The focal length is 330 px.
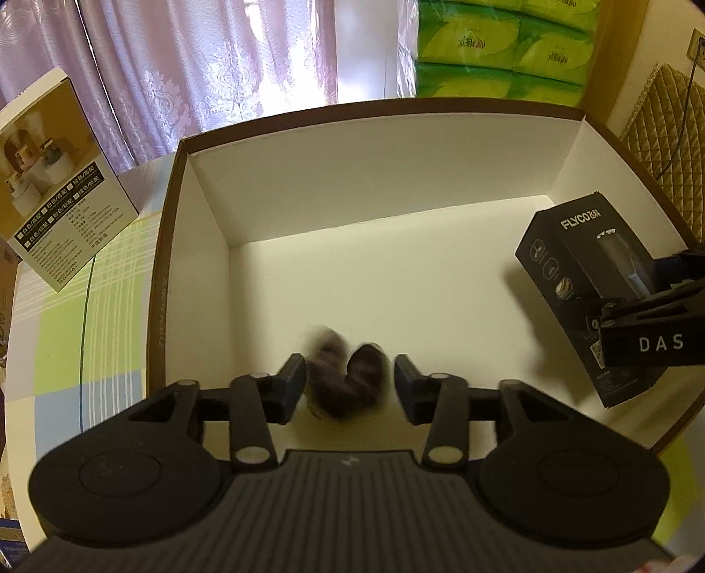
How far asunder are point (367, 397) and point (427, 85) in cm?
34.9

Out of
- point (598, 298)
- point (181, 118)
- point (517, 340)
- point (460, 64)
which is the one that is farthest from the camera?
point (181, 118)

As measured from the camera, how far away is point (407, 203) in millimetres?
280

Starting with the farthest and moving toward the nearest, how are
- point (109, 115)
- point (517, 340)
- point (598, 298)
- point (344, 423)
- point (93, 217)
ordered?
1. point (109, 115)
2. point (93, 217)
3. point (517, 340)
4. point (344, 423)
5. point (598, 298)

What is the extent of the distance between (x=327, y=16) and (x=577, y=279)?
1167 mm

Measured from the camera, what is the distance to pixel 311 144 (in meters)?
0.209

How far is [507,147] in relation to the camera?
0.243 m

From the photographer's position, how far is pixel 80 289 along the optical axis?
0.255 metres

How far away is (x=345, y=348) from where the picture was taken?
0.228 m

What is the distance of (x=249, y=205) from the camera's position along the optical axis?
24.1cm

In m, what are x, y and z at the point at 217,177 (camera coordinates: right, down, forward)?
(-0.093, -0.073, 0.209)

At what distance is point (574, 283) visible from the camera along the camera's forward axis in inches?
6.20

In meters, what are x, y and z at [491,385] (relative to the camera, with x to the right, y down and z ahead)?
(0.101, 0.074, 0.209)

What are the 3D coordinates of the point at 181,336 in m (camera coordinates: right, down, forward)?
(-0.078, 0.025, 0.137)

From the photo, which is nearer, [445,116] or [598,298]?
[598,298]

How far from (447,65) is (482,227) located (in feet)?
0.678

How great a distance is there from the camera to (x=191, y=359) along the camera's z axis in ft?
0.461

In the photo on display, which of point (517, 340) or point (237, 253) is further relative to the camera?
point (237, 253)

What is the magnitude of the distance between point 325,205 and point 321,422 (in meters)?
0.165

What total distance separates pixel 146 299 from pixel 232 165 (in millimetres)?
145

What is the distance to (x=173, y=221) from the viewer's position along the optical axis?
0.502 ft

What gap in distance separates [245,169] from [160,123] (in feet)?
3.629

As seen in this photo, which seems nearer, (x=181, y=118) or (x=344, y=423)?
(x=344, y=423)
